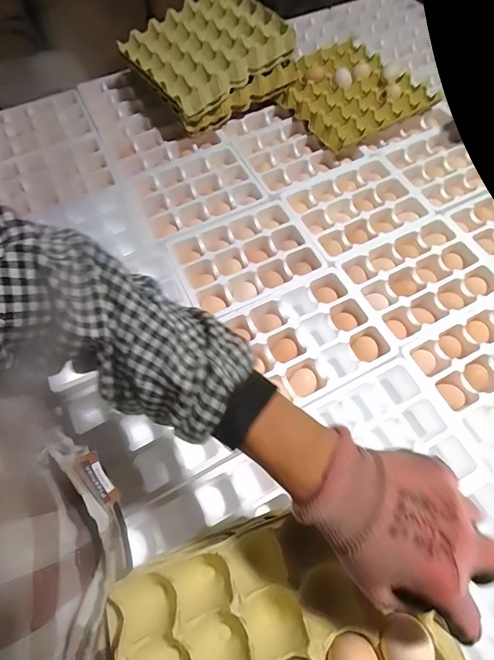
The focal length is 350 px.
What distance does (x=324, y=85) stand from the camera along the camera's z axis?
74.5cm

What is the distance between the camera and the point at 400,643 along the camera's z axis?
27.7 centimetres

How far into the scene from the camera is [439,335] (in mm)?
545

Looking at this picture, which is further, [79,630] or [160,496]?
[160,496]

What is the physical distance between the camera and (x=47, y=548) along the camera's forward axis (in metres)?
0.20

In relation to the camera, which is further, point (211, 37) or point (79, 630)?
point (211, 37)

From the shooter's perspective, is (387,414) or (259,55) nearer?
(387,414)

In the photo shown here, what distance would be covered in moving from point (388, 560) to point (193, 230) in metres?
0.56

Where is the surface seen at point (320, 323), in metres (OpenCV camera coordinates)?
(0.118, -0.011, 0.557)

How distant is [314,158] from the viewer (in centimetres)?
72.9

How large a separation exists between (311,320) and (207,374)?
351mm

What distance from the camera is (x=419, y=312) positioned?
587mm

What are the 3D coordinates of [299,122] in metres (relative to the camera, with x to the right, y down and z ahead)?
(0.113, -0.445, 0.745)

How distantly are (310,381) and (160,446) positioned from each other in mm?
245

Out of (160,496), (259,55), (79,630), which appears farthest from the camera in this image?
(259,55)

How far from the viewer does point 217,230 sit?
64.0 cm

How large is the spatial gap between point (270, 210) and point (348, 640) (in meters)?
0.61

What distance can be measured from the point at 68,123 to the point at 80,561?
82.9cm

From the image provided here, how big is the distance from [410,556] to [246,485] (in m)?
0.28

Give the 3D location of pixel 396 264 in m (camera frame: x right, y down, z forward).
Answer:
(0.262, -0.114, 0.606)

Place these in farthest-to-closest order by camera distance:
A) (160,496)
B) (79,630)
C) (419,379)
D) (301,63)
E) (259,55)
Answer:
(301,63) > (259,55) > (419,379) > (160,496) > (79,630)

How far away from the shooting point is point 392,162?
2.395ft

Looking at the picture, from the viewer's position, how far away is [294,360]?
525mm
